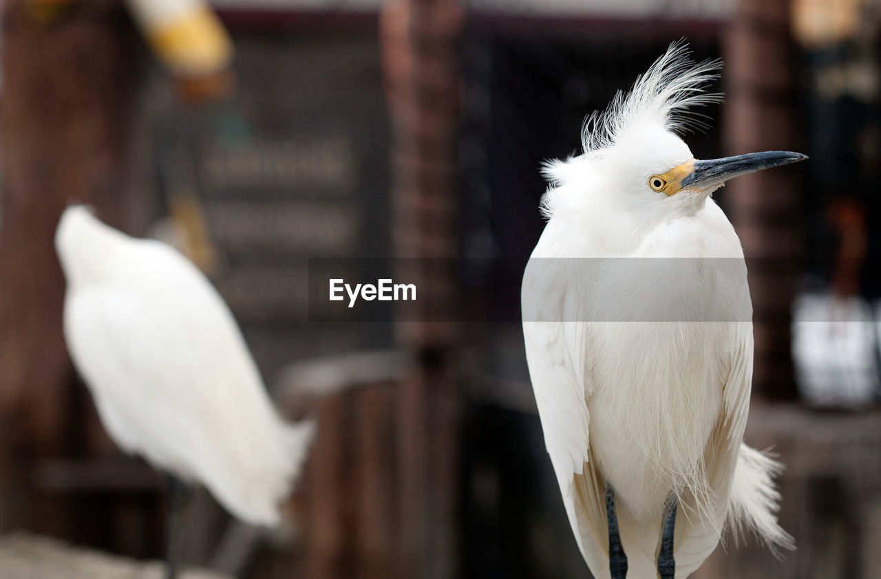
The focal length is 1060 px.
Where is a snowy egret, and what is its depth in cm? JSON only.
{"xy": [175, 370], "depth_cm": 74.9}
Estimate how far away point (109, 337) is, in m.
0.751
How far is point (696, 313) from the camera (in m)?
0.496
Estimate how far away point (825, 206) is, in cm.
88.6
